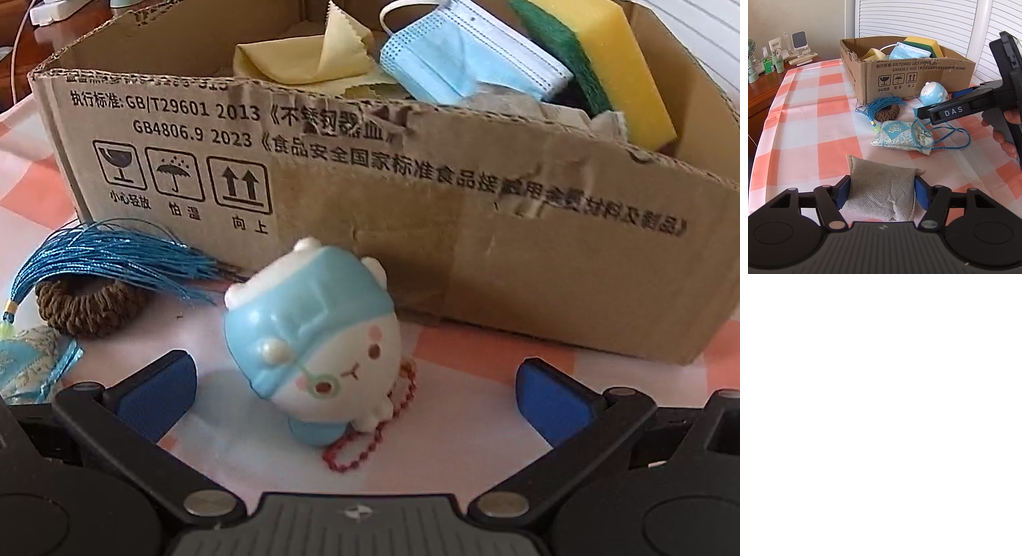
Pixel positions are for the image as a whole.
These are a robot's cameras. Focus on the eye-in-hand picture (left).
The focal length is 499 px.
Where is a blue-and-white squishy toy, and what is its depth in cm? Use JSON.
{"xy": [318, 334], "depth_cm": 11.7}
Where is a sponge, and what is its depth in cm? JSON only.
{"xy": [608, 54], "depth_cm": 16.9}
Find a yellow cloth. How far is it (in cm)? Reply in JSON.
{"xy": [302, 54], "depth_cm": 23.8}
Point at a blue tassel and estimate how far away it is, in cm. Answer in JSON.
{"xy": [108, 255], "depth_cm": 16.3}
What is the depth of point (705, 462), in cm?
5.5
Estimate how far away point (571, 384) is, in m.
0.11
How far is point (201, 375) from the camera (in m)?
0.15
